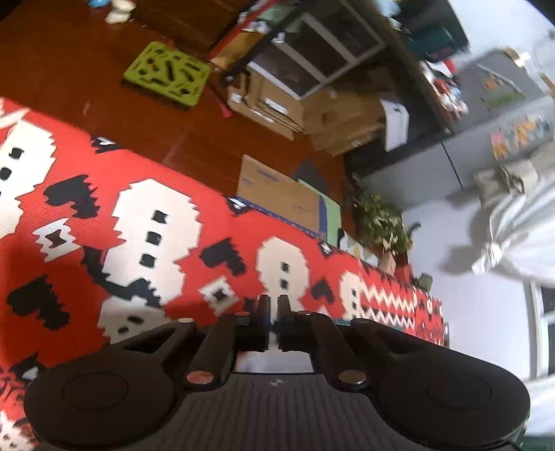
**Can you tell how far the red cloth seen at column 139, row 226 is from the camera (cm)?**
16.3

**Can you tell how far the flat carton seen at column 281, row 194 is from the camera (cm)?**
103.0

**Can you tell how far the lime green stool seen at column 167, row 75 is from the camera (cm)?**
72.8

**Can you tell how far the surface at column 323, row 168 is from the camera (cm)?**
135.3

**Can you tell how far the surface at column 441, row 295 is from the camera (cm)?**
138.4

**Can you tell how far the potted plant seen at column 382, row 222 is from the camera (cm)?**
146.6

